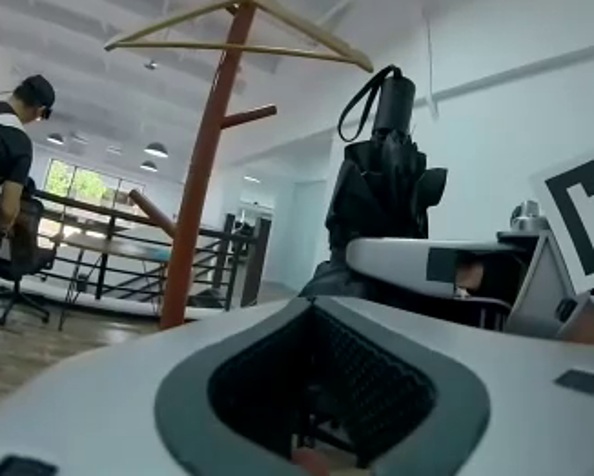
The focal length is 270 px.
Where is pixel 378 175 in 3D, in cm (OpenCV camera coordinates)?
(5.7, -4.2, 18.5)

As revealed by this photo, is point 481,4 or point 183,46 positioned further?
point 481,4

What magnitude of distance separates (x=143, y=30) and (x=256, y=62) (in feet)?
12.18

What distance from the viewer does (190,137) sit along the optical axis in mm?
4926

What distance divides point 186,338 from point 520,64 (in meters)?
1.77

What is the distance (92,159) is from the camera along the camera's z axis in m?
4.26

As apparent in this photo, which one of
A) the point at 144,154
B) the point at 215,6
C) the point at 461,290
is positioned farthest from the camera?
the point at 144,154

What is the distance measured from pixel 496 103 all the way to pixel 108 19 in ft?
14.39

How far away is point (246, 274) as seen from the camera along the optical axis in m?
3.13

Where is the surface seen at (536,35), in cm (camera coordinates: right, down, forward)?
(130.0, -98.9, 90.3)

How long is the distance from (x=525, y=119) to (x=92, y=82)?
583.0 centimetres

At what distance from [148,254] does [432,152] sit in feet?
8.03

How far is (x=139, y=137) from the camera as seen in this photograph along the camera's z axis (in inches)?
180.75

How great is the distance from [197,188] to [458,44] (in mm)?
1868

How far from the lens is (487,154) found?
1238mm

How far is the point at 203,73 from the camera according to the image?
3648 mm

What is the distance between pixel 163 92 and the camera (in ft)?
13.54

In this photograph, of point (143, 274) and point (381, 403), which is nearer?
point (381, 403)

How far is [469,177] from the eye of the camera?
132.6 centimetres

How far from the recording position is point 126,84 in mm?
3883

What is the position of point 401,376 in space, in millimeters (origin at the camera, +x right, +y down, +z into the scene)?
(28, 38, 72)

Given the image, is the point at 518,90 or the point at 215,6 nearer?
the point at 215,6

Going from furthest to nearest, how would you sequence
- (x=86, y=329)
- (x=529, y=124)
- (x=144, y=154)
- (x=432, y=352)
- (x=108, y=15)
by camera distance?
(x=144, y=154) > (x=108, y=15) > (x=86, y=329) > (x=529, y=124) > (x=432, y=352)
